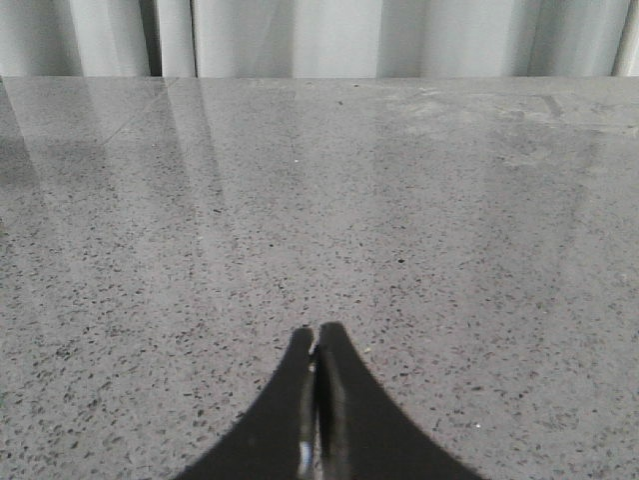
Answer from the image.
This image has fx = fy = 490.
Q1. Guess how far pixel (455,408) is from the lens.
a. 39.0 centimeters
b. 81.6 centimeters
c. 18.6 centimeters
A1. c

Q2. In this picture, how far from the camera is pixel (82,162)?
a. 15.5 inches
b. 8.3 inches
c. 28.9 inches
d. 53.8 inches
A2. a

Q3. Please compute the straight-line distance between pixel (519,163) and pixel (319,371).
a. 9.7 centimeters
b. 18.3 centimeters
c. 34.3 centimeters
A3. c

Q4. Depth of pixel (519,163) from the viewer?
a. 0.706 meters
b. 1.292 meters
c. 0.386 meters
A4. c

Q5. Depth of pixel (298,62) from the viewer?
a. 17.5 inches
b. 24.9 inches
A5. b

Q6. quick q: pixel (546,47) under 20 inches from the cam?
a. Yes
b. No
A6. b

